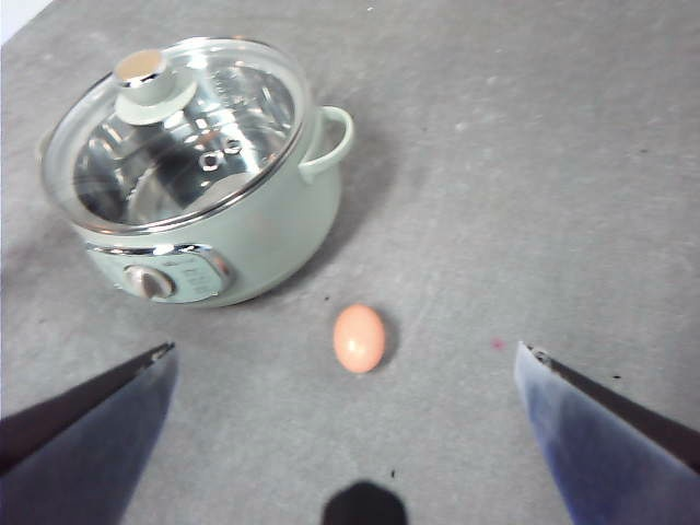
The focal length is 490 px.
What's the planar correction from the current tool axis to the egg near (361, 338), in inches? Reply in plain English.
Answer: The in-plane displacement from the gripper axis to the egg near (361, 338) amounts to 0.1 inches to the right and 5.1 inches down.
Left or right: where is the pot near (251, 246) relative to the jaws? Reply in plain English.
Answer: To center on the pot near (251, 246), the arm must translate left.
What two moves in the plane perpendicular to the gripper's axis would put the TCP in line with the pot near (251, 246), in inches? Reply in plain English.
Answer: The in-plane displacement from the gripper axis to the pot near (251, 246) amounts to 3.4 inches to the left and 2.5 inches down.
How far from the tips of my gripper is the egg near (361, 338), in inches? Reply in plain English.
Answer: The egg near (361, 338) lies roughly 10.5 inches from the fingertips.
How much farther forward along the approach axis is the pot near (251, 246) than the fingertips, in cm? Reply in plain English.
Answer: Projected onto the approach axis, the distance from the fingertips to the pot near (251, 246) comes to 26.5 centimeters.
